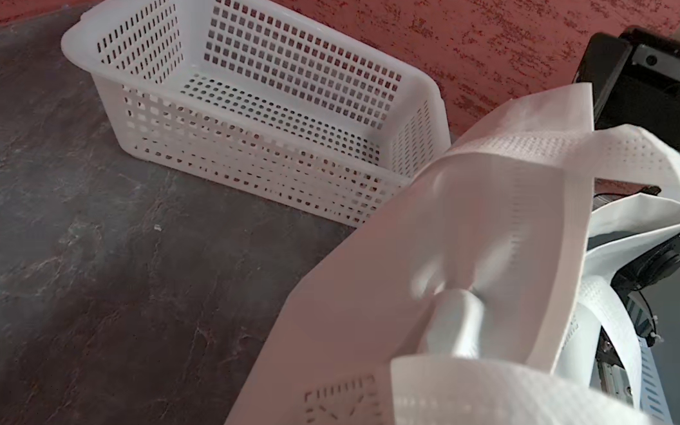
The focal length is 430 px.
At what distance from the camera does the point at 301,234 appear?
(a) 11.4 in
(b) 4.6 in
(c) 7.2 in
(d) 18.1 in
d
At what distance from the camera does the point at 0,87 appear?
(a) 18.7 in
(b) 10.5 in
a
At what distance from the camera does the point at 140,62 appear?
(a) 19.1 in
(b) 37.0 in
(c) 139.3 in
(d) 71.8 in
a
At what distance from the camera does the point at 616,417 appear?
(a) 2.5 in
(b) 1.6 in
a
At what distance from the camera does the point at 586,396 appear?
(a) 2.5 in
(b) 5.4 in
a
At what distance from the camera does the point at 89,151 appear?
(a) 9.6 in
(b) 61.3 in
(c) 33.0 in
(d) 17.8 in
d
